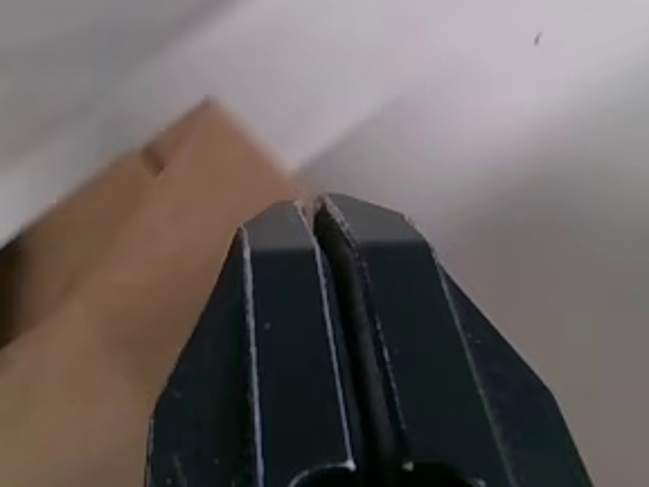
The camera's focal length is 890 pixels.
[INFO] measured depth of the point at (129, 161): 13.4cm
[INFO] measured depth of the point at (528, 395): 7.0cm
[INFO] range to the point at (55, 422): 11.5cm
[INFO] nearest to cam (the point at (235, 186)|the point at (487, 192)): the point at (235, 186)
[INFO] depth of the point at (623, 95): 19.3cm
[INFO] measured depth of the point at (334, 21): 22.1cm
